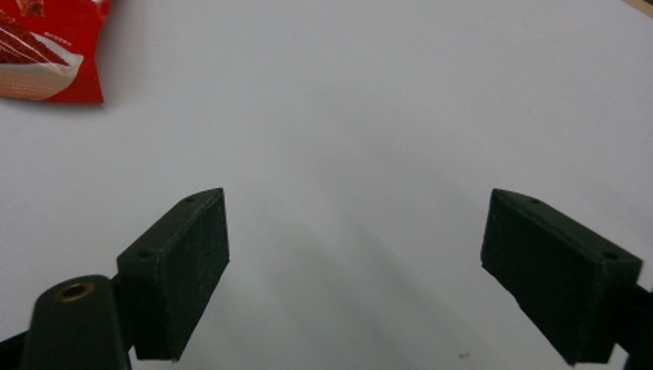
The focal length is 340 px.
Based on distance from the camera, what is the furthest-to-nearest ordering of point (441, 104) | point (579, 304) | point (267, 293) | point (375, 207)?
point (441, 104) → point (375, 207) → point (267, 293) → point (579, 304)

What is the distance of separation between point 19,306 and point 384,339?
0.119 m

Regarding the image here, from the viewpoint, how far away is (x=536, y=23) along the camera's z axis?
24.2 centimetres

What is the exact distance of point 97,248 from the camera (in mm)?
119

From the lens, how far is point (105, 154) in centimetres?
13.7

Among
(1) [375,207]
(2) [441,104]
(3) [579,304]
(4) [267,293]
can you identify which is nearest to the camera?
(3) [579,304]

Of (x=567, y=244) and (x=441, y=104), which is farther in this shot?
(x=441, y=104)

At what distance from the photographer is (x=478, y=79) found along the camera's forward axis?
0.201 meters

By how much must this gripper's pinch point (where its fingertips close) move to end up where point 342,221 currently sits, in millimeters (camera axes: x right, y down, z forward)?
(-2, 9, 28)

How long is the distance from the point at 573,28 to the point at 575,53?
1.22 inches

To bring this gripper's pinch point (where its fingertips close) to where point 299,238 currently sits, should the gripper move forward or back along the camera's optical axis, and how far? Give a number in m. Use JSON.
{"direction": "forward", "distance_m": 0.021}

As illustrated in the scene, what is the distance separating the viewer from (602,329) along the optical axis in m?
0.064

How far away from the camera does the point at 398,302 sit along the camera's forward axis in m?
0.128

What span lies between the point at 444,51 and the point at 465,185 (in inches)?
3.79

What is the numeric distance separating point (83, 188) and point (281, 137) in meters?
0.081

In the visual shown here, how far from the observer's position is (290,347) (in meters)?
0.114

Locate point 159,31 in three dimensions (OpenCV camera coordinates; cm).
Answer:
(-8.8, -8.1, 17.6)

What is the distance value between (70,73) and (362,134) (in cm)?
12.7

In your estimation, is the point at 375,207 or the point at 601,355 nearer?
the point at 601,355

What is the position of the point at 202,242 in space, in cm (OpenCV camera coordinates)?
(-2.9, 1.4, 7.9)

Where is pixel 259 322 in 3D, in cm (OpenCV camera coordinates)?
(-2.3, 4.8, 11.6)

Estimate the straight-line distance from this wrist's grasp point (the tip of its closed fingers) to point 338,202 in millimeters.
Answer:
32

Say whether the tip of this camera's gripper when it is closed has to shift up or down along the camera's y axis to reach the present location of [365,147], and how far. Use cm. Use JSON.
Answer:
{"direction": "up", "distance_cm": 2.5}

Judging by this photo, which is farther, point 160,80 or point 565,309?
point 160,80

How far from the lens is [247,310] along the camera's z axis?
118 mm

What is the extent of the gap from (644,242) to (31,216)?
0.266 m

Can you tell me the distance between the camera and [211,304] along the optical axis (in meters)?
0.116
